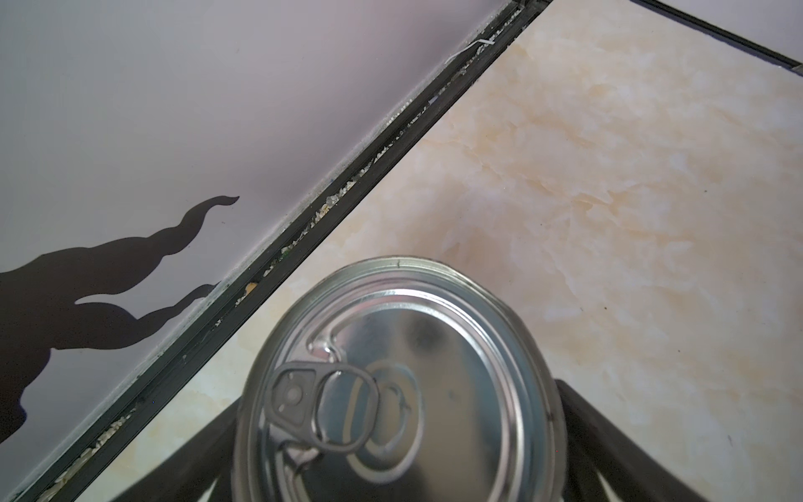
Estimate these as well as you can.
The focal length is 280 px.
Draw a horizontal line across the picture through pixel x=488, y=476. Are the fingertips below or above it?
Above.
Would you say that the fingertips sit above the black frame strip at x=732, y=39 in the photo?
No.
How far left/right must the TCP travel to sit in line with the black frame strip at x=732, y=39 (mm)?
Right by 308 millimeters.
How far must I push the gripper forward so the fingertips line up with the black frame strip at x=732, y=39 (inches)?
Around 9.7 inches.
